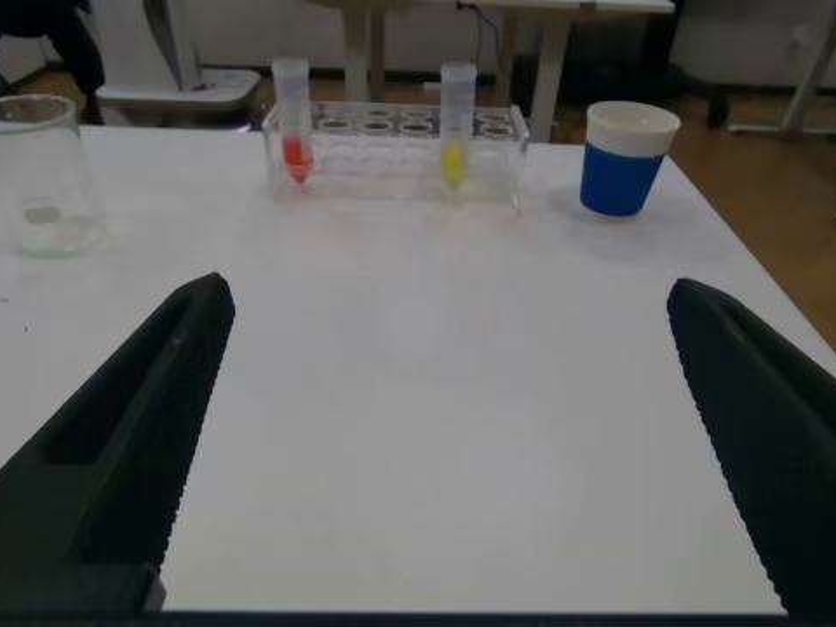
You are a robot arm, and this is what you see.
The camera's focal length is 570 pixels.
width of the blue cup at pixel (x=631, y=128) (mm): 64
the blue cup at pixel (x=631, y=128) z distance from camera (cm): 46.8
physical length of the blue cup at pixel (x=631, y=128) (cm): 10.4
